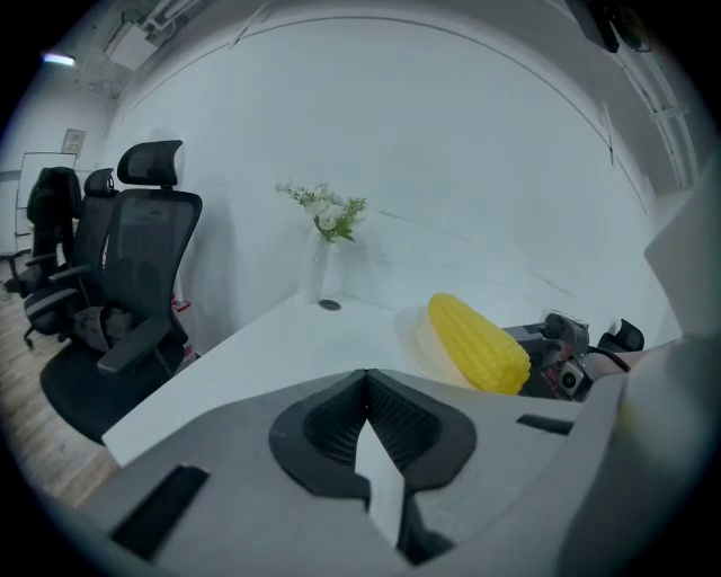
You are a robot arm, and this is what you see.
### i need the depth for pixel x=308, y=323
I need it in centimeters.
It's roughly 39.0cm from the lens.

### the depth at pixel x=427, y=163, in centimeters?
Looks like 49.2cm.

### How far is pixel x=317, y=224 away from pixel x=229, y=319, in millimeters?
I'd say 719mm.

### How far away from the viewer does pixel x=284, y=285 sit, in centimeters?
65.3cm from the camera.

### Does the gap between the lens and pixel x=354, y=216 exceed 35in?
No

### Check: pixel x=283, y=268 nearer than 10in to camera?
No

